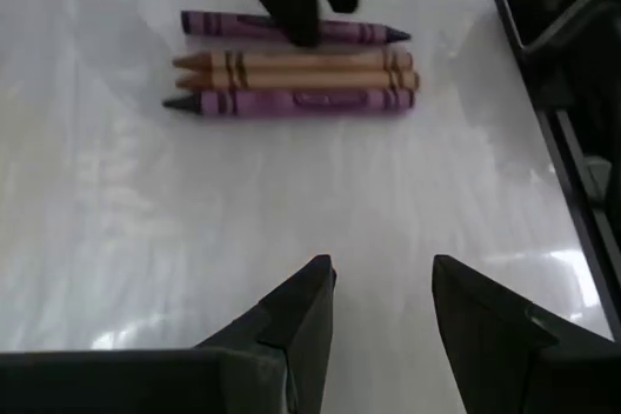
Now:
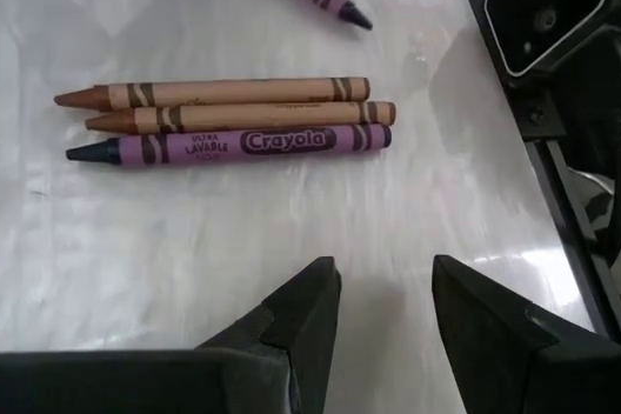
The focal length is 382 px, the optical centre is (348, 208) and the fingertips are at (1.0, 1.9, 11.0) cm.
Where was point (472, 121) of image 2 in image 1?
[489, 96]
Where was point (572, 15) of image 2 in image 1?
out of view
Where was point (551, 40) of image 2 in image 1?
[555, 15]
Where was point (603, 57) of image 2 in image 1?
[603, 31]
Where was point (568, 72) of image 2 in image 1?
[576, 49]
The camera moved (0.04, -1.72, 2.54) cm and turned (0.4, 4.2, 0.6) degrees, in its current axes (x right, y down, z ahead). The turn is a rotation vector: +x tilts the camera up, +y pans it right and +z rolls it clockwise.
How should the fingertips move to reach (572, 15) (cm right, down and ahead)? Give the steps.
Match in image 1: out of view, so can't triangulate
Depth ≈ 13.1 cm
Right of the camera = (x - centre x) · depth / focal length = (572 - 348) · 13.1 / 382 = 7.7 cm
Down from the camera = (y - centre y) · depth / focal length = (15 - 208) · 13.1 / 382 = -6.6 cm
From the fingertips = (right, down, depth) - fingertips = (7.7, -6.6, 13.1) - (1.0, 1.9, 11.0) = (6.7, -8.5, 2.1) cm
Between the fingers? no
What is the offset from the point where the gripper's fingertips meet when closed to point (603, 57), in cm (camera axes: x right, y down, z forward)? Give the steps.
Match in image 1: (603, 31)
Lens distortion: small
Without the rotation = (603, 31) rotated by (-0.4, -4.2, -0.6) degrees = (562, 40)
Parallax in x = 562 - 603 = -41 px
Pixels from centre = 562 - 348 = 214 px
Depth = (focal length · move right - pixels from centre · move ahead) / parallax = (382 · 0.04 - 214 · 2.54) / (-41) = (15.28 - 543.56) / (-41) = -528.28 / (-41) = 12.9 cm
Right of the camera ≈ 8.8 cm
Down from the camera ≈ -5.2 cm
From the fingertips = (right, down, depth) - fingertips = (8.8, -5.2, 12.9) - (1.0, 1.9, 11.0) = (7.8, -7.1, 1.9) cm
Between the fingers? no
